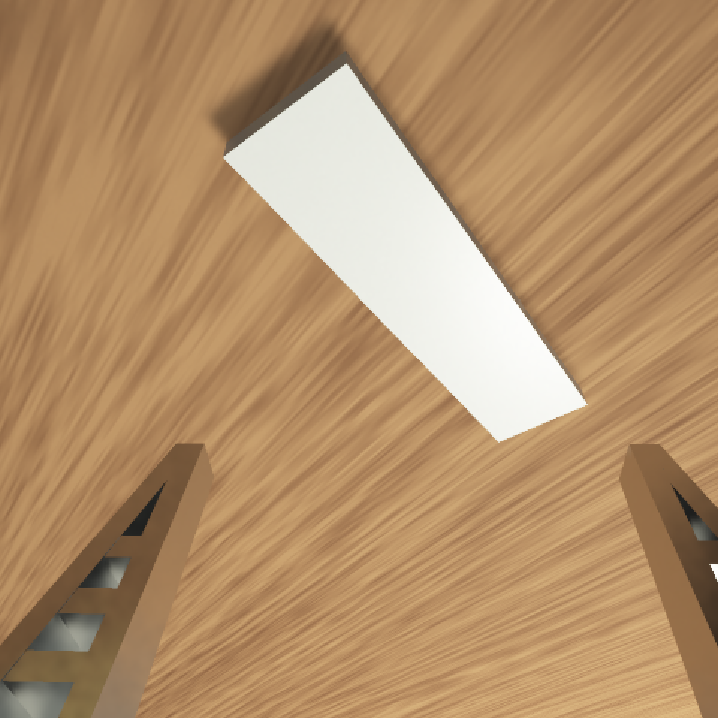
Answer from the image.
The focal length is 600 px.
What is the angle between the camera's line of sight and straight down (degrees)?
Around 46°.
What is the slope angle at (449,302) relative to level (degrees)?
Around 0°.
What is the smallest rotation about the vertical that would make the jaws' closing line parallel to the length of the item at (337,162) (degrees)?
Around 58°.
